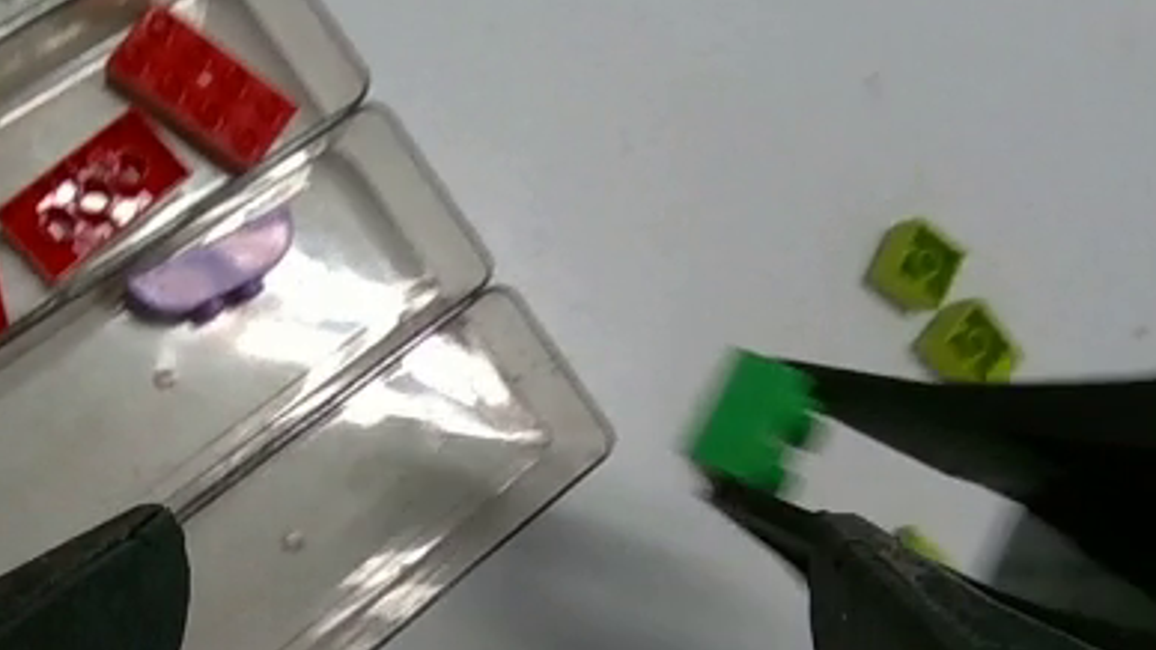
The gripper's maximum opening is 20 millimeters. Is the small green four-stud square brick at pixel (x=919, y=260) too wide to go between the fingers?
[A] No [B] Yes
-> B
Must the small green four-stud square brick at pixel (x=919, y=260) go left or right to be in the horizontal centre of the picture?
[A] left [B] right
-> A
